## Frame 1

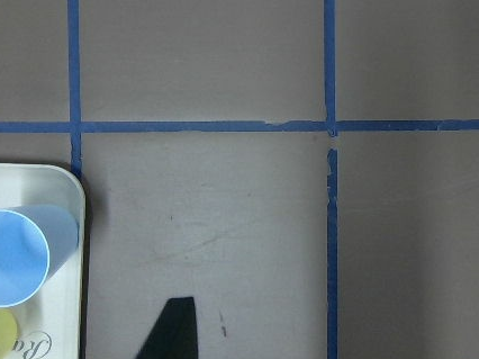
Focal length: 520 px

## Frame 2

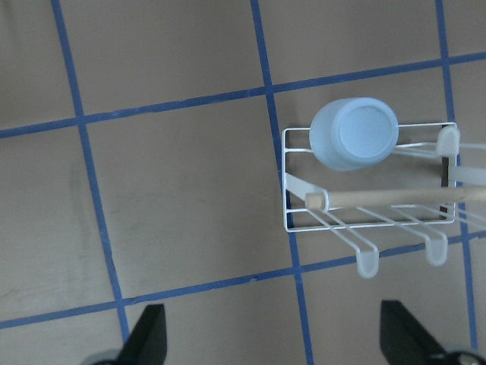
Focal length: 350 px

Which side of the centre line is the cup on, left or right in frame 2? right
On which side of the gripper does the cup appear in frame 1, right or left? left
